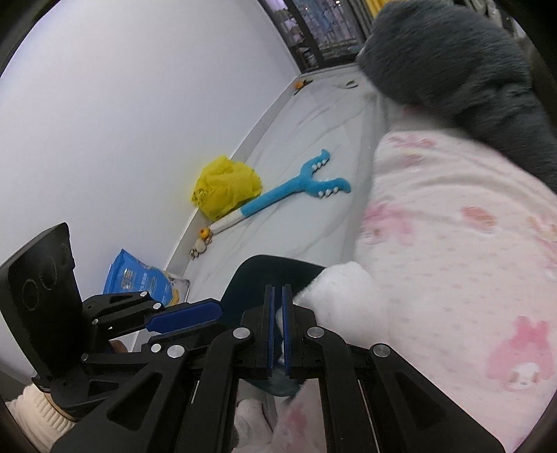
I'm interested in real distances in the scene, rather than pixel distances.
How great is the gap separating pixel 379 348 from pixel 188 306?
4.85 inches

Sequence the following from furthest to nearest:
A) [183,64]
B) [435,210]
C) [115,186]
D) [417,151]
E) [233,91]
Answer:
[233,91] → [183,64] → [115,186] → [417,151] → [435,210]

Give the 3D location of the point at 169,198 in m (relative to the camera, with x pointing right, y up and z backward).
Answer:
(-0.496, 0.164, -0.875)

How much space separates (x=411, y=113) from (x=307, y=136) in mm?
987

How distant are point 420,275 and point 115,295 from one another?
24.2cm

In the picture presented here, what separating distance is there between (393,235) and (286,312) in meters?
0.105

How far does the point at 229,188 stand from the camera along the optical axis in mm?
898

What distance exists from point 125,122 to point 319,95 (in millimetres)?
1369

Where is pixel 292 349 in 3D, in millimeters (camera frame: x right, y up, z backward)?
(6, -44, -74)

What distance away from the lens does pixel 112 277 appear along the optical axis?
60.7cm

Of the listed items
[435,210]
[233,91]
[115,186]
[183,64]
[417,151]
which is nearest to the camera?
[435,210]

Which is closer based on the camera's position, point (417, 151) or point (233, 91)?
point (417, 151)

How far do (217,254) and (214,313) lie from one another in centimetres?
78.4

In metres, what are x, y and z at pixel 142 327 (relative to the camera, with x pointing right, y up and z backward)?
(-0.106, -0.072, -0.131)

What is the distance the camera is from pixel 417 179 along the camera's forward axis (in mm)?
151

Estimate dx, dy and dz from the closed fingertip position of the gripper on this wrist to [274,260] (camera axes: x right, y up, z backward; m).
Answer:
(-0.008, -0.010, -0.257)

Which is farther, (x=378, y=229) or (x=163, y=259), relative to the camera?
(x=163, y=259)

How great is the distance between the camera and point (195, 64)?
2.731 ft

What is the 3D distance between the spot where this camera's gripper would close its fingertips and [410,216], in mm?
115

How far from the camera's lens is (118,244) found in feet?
2.289

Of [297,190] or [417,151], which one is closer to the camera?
[417,151]

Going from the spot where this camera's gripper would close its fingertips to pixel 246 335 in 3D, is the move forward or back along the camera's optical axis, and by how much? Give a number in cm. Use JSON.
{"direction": "back", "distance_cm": 5.3}

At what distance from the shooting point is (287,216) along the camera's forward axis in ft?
2.725

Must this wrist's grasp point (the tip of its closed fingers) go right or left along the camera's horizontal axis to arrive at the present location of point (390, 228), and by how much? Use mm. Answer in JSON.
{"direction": "right", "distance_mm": 87}

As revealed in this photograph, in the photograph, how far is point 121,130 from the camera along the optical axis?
0.627m

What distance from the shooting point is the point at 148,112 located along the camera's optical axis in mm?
708

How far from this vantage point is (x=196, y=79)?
86.9 cm
